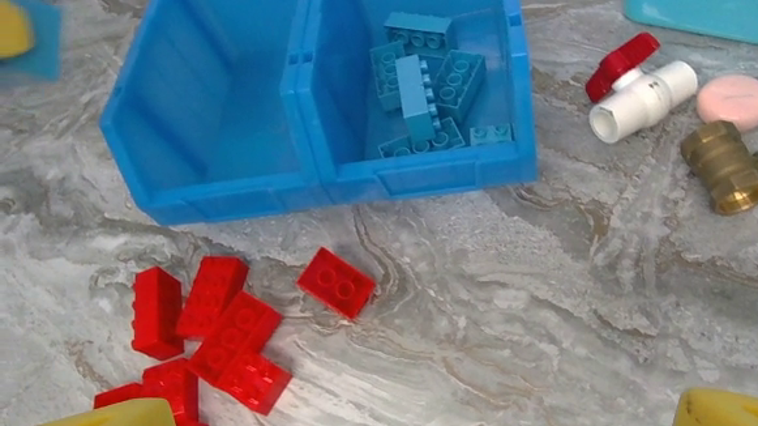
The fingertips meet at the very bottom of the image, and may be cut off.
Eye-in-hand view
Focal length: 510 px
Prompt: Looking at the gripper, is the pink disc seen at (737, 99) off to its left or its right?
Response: right

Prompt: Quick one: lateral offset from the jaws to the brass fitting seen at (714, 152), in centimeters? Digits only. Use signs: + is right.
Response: +19.8

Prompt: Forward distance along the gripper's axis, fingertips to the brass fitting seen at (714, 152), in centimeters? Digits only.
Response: 25.8

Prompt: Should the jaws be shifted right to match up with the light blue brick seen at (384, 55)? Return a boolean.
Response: false

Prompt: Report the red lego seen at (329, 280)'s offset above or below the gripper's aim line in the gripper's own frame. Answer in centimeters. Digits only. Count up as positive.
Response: -11.9

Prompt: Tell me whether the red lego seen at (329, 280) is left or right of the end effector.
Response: left

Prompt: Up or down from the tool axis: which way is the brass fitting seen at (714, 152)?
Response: down

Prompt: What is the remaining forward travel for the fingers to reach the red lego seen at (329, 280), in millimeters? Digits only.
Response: 244

